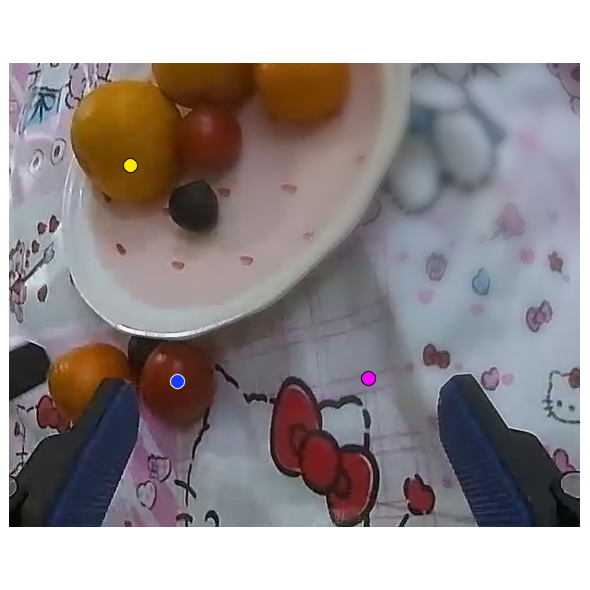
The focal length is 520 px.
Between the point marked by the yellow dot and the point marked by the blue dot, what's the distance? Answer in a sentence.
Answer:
The direct distance between the point marked by the yellow dot and the point marked by the blue dot works out to 4.1in.
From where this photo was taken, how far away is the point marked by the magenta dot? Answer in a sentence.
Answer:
The distance between the lens and the point marked by the magenta dot is 7.2in.
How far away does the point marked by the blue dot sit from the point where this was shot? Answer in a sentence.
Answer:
The distance from the camera to the point marked by the blue dot comes out to 8.1in.
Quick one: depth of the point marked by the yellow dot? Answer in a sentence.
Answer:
Along the camera's viewing axis, the point marked by the yellow dot is 9.1in out.
